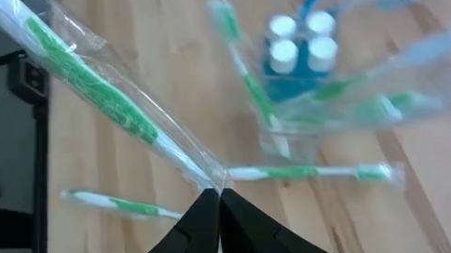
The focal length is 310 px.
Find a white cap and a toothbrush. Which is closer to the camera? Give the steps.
White cap: at (284, 49), depth ≈ 26.6 cm
Toothbrush: at (125, 207), depth ≈ 34.8 cm
Depths: 26.6 < 34.8
Closer to the camera: white cap
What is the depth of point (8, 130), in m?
1.51
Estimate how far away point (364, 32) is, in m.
0.36
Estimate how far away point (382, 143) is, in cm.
31.2
